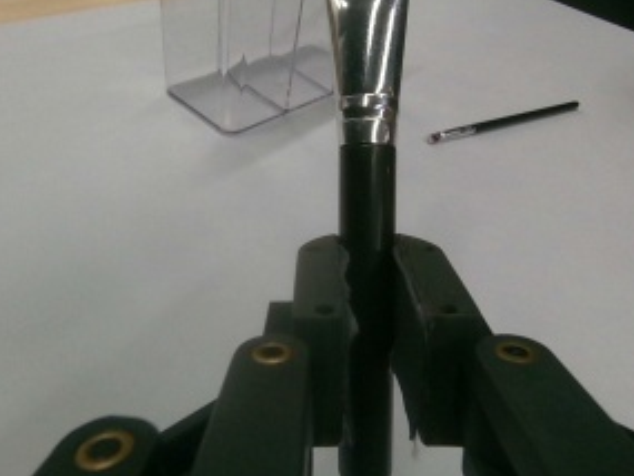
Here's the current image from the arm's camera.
Is the pencil at pixel 503,121 further back in the scene than the spot at pixel 45,187? Write 1 for yes and 0 for no.

1

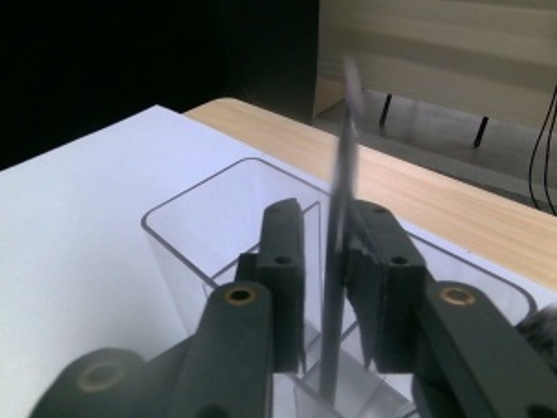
Is the spot at pixel 198,164 further back in the scene than the spot at pixel 202,261? Write 1 for yes and 0 for no.

1

